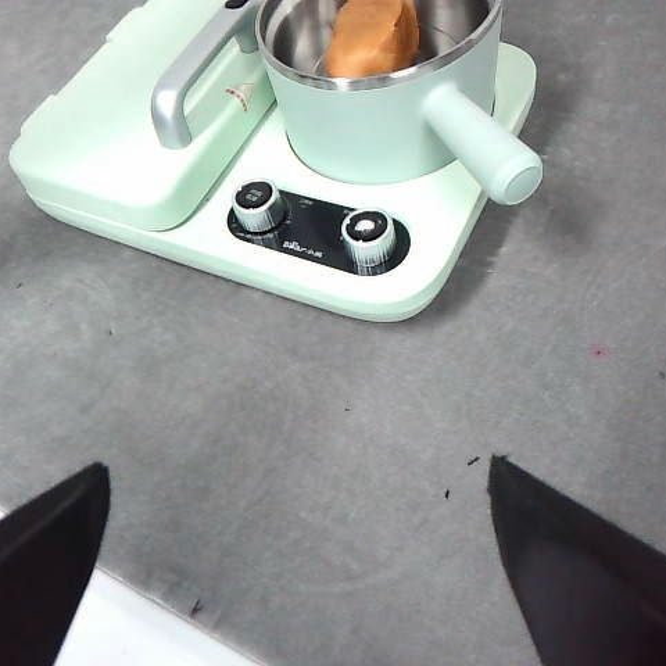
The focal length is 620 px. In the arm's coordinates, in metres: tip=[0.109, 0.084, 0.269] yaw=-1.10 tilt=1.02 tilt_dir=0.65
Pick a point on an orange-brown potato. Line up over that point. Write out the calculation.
Orange-brown potato: at (371, 39)
Where the gripper would land: below the picture
Error right in the picture ≈ 0.016 m
Error up in the picture ≈ 0.331 m
Picture right, in the arm's axes = (cos(yaw), sin(yaw)) = (cos(-1.10), sin(-1.10)) = (0.454, -0.891)
Picture up, in the arm's axes = (-sin(yaw), cos(yaw)) = (0.891, 0.454)
Move = error right × picture right + error up × picture up = 0.016 × (0.454, -0.891) + 0.331 × (0.891, 0.454) = (0.302, 0.136) m
Goal = tip + move = (0.109, 0.084) + (0.302, 0.136) = (0.411, 0.220) m
Length of the move = √(0.302² + 0.136²) = 0.331 m
Lined up before the move (within 0.02 m)? 0.331 ≥ 0.02, so no
